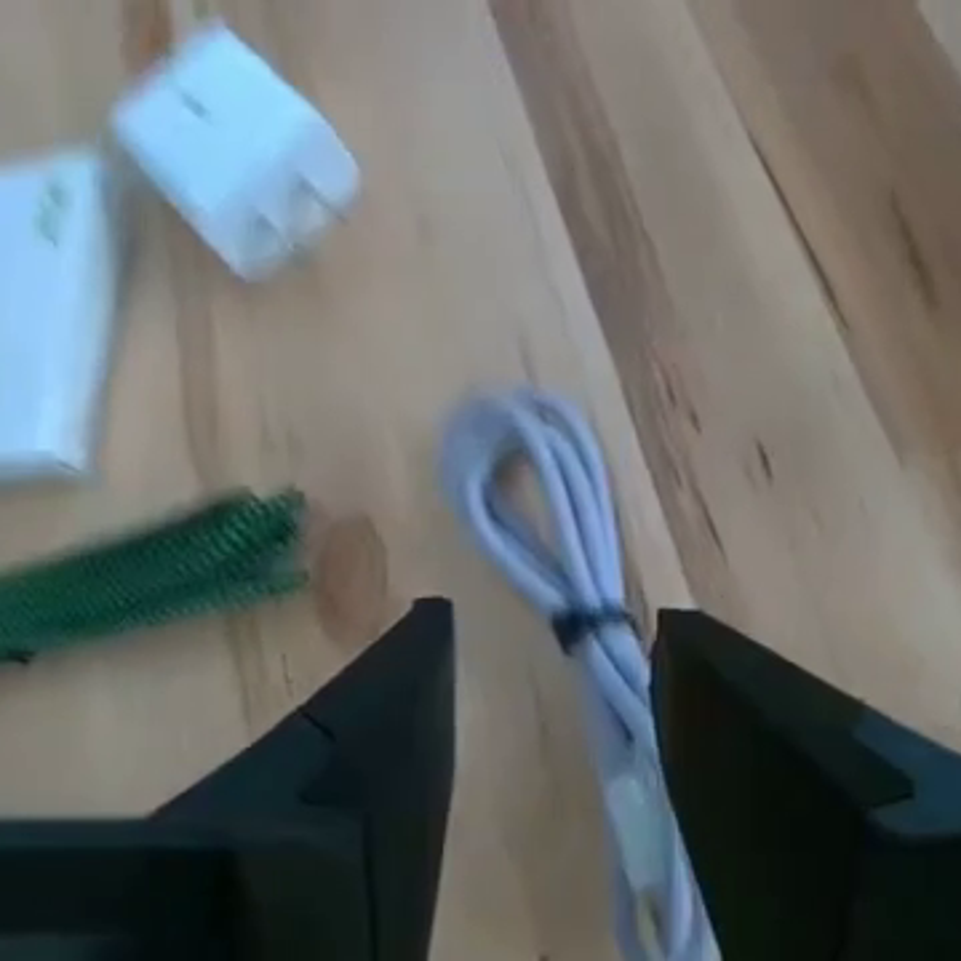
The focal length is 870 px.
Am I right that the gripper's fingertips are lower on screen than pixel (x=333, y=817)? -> no
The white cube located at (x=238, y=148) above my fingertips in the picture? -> yes
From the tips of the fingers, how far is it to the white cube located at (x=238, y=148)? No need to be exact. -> 141 millimetres
